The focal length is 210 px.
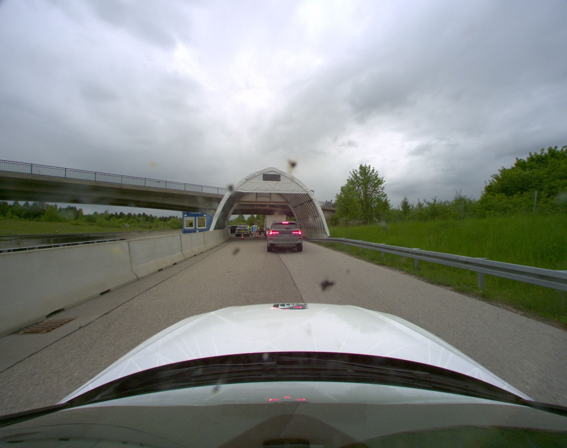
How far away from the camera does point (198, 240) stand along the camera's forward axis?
12041 mm

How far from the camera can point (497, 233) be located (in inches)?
308

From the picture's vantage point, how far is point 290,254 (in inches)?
436

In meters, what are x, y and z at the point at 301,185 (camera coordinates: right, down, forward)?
(1.33, -3.40, 19.66)

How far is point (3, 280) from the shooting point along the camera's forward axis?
3179 millimetres

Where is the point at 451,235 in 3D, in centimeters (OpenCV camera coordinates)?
(681, 53, 881)

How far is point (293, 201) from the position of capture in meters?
27.5

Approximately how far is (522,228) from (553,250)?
106 inches

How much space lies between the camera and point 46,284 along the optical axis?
149 inches

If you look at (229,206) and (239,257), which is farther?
(229,206)

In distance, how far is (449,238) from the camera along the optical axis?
8.81 meters

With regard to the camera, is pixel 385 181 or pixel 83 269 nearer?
pixel 83 269

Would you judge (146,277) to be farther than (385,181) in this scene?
No

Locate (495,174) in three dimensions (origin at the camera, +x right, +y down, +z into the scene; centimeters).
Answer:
(1631, -377, 1667)

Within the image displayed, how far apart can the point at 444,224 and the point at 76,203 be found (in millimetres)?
47672

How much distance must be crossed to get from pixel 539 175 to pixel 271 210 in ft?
133

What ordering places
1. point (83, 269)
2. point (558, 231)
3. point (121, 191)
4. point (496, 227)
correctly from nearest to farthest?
1. point (83, 269)
2. point (558, 231)
3. point (496, 227)
4. point (121, 191)

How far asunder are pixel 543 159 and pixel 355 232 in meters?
15.0

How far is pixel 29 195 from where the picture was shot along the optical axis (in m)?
27.2

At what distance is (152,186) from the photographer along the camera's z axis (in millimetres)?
29193

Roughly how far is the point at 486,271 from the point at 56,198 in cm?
4380

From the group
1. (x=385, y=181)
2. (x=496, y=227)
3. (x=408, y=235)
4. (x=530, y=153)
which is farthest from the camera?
(x=385, y=181)

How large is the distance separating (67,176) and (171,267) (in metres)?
27.5
